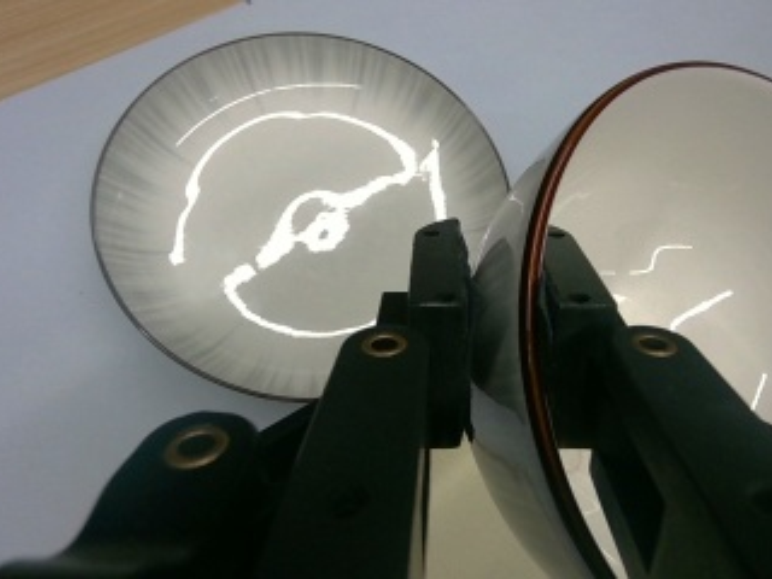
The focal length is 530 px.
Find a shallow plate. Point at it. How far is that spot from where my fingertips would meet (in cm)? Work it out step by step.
Where the fingertips would meet: pixel (479, 266), depth ≈ 10.8 cm
Shallow plate: pixel (297, 148), depth ≈ 26.7 cm
Ahead = object depth − fingertip depth = 26.7 − 10.8 = 15.9 cm
Right of the fingertips ≈ -8.5 cm
Down from the fingertips ≈ -6.8 cm
Distance = √(ahead² + right² + down²) = √(15.9² + (-8.5)² + (-6.8)²) = 19.3 cm
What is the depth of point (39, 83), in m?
0.28
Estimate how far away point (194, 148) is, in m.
0.25
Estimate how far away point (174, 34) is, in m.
0.28
